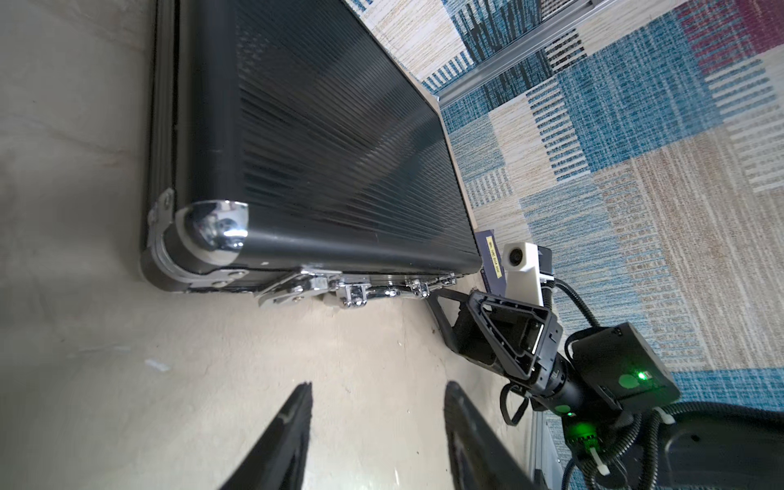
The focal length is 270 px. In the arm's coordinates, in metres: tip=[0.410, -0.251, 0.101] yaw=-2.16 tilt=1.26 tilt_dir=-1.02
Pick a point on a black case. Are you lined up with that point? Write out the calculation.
Black case: at (303, 196)
Where the gripper would land if lowered straight down: (250, 404)
Offset right in the image ≈ -0.031 m, ignoring height (the point only appears right of the landing spot because of the viewpoint)
Offset up in the image ≈ 0.072 m
Image right, in the arm's axes = (cos(yaw), sin(yaw)) = (cos(-2.16), sin(-2.16)) = (-0.556, -0.831)
Image up, in the arm's axes = (-sin(yaw), cos(yaw)) = (0.831, -0.556)
Move = offset right × image right + offset up × image up = -0.031 × (-0.556, -0.831) + 0.072 × (0.831, -0.556) = (0.077, -0.014) m
Goal = tip + move = (0.410, -0.251) + (0.077, -0.014) = (0.487, -0.265) m
Length of the move = √(0.077² + (-0.014)²) = 0.078 m
Lined up (within 0.02 m)? 0.078 ≥ 0.02, so no
